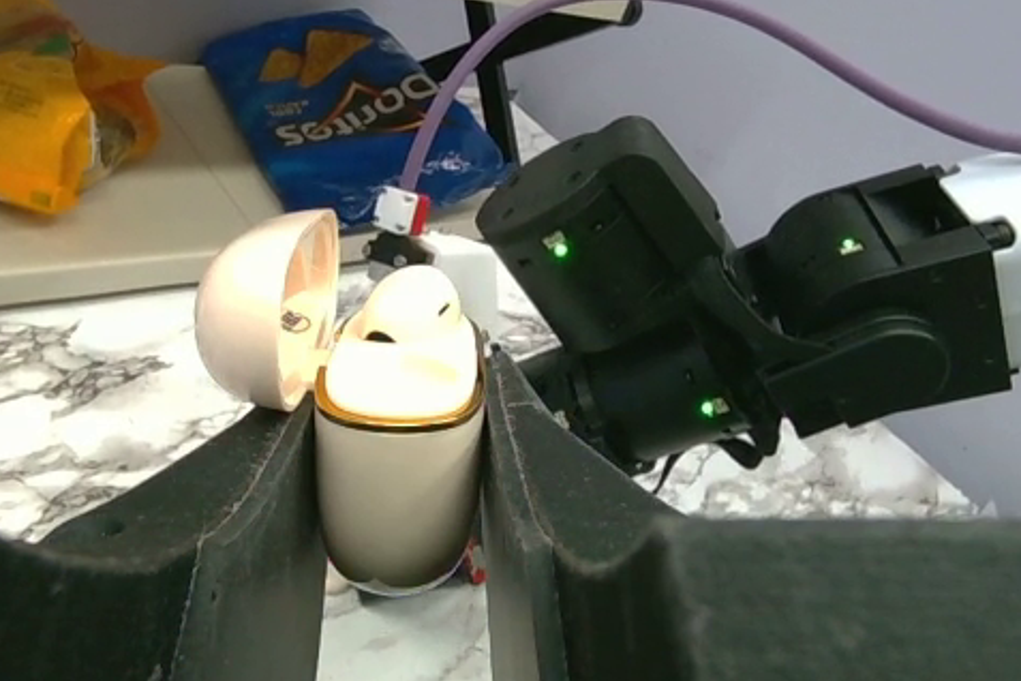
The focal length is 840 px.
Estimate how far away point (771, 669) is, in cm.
3.0
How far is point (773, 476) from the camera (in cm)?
60.7
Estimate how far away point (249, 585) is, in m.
0.08
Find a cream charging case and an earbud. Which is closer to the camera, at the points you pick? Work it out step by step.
Cream charging case: pixel (399, 405), depth ~ 10.4 cm
Earbud: pixel (412, 305), depth ~ 12.9 cm
Depths: 10.4 < 12.9
Closer: cream charging case
